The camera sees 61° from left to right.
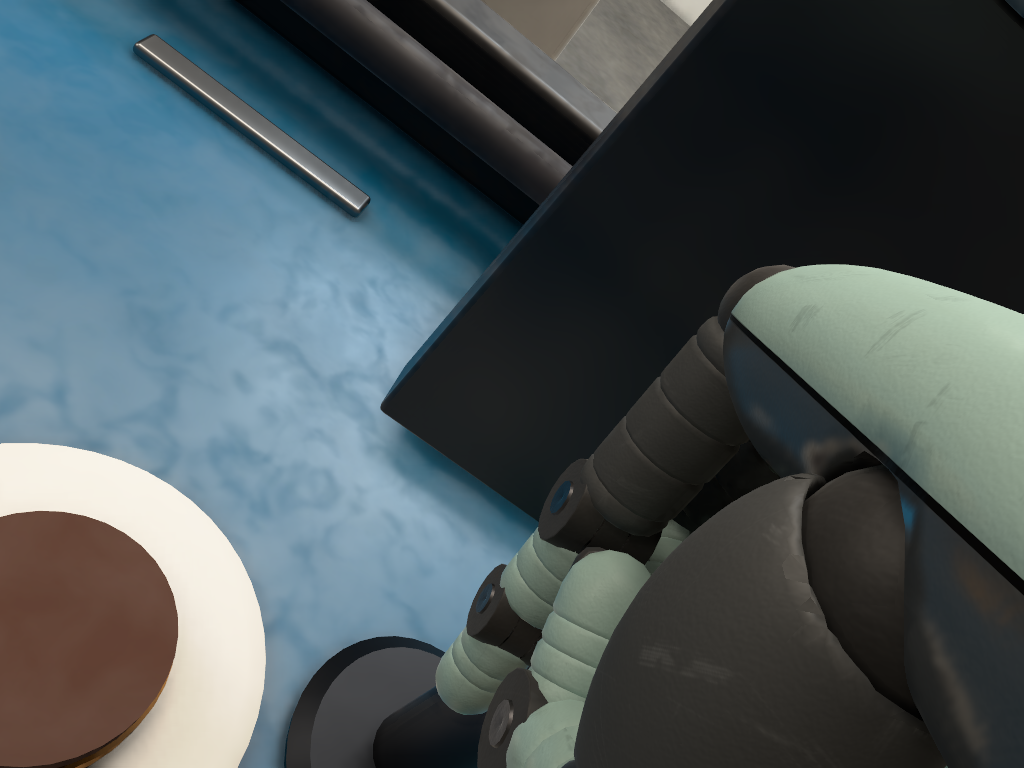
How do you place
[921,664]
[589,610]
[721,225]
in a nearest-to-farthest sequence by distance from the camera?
[921,664], [589,610], [721,225]

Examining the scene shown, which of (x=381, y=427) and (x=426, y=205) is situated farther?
(x=426, y=205)

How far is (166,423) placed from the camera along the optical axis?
49.0cm

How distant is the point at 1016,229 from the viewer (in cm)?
18.2

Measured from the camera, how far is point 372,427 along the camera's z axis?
1.868 ft

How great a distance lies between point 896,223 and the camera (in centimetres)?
18.9

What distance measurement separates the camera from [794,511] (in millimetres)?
77

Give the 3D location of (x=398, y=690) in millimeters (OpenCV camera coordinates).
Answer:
(-60, 163, 462)

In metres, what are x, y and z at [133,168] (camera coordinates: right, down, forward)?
(-0.252, -0.143, 0.577)

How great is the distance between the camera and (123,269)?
530 mm

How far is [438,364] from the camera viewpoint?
25.5 cm

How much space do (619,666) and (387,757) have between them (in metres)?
0.380

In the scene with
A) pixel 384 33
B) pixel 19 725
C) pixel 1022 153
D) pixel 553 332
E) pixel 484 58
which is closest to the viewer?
pixel 1022 153

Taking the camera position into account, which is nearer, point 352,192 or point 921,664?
point 921,664

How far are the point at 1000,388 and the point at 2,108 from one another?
0.620m

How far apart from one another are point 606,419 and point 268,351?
1.179 ft

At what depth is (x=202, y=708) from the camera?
40.2cm

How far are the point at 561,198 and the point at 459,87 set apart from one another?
0.498m

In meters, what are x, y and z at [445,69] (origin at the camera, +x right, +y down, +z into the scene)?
(-0.051, -0.243, 0.669)

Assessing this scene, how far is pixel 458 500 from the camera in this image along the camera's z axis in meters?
0.576

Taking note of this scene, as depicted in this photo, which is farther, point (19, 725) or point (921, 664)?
point (19, 725)

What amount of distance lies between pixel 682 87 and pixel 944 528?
0.140m

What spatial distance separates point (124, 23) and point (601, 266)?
1.912 ft
